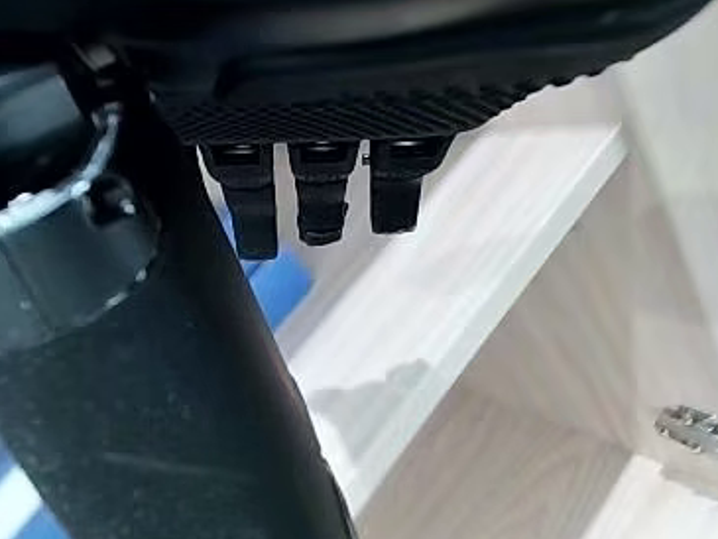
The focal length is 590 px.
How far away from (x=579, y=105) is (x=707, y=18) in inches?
2.27

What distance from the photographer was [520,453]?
21.03 inches

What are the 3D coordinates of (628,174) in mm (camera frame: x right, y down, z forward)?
(122, -44, 303)

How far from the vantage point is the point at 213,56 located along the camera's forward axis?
60mm

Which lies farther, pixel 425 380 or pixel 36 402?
pixel 425 380

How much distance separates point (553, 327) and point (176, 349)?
39.3 cm

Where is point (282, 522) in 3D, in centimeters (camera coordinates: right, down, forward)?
(-0.9, 3.0, 7.0)

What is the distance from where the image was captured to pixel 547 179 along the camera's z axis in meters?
0.282

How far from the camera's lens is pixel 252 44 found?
0.059 m

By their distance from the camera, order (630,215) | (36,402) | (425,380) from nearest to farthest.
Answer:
(36,402) → (425,380) → (630,215)

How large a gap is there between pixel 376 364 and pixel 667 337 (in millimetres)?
203

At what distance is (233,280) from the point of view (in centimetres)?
6.7

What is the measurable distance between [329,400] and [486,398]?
338 millimetres

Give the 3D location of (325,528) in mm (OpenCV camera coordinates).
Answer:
(-4, 32, 74)

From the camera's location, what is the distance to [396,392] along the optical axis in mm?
240

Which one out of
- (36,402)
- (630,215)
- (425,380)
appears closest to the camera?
(36,402)

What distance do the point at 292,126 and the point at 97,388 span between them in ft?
0.136

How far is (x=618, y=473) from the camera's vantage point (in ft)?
1.631

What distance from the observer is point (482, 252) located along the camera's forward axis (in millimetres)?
270

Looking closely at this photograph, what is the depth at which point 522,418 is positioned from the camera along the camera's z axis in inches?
21.42

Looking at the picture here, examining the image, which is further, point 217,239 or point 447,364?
point 447,364

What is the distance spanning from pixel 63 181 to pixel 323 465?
1.89 inches

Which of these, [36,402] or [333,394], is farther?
[333,394]
